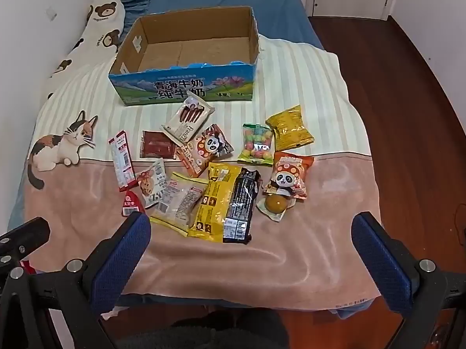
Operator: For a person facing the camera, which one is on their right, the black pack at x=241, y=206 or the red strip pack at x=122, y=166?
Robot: The red strip pack
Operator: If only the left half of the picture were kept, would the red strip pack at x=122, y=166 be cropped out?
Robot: No
